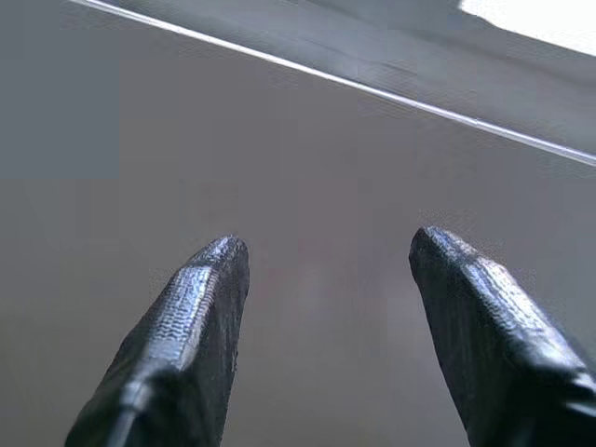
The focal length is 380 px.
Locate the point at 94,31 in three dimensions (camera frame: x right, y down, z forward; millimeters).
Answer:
(-118, -109, 218)

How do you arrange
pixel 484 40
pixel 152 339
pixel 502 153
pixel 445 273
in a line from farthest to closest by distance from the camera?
pixel 484 40, pixel 502 153, pixel 445 273, pixel 152 339

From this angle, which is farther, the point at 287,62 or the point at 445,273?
the point at 287,62

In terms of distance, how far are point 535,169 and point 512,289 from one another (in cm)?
15.0

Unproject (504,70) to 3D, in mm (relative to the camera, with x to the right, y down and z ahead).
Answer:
(127, -92, 232)

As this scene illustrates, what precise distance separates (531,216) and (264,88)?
15.6 centimetres

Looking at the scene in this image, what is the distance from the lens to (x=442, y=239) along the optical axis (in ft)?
0.293

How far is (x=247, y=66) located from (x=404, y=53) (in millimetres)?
110

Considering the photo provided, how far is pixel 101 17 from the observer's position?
0.214m

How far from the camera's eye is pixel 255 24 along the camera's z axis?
262 millimetres

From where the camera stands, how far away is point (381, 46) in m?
0.251

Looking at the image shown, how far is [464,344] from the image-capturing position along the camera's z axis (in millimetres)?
71

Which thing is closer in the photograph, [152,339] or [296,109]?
[152,339]

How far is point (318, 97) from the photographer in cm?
20.1

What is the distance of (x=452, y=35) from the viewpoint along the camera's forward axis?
24.0cm

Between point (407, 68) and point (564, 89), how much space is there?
95 mm

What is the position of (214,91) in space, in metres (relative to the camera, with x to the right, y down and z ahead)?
(-0.047, -0.072, 0.212)

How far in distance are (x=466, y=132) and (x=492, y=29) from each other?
0.091 metres

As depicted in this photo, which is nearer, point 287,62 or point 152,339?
point 152,339

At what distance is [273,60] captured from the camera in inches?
7.95

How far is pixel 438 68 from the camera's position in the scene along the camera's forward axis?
0.801 feet

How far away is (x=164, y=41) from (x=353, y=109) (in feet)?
0.369

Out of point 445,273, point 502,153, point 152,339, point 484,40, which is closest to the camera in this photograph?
point 152,339
